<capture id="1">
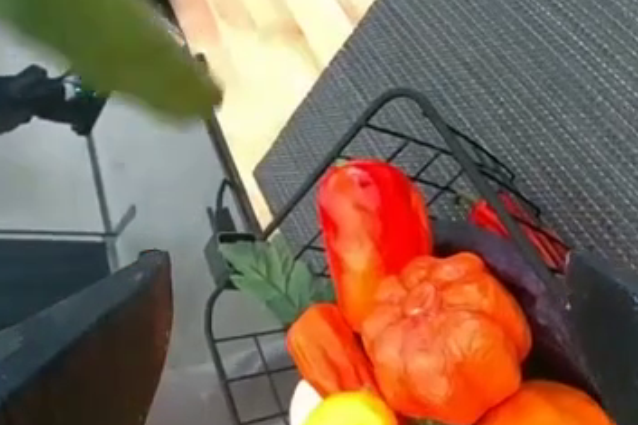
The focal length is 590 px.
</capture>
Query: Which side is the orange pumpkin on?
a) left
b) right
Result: b) right
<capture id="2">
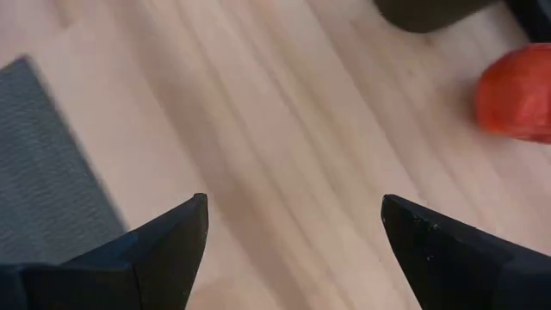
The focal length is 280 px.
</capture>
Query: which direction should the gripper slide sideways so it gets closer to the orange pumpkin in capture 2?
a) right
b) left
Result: a) right
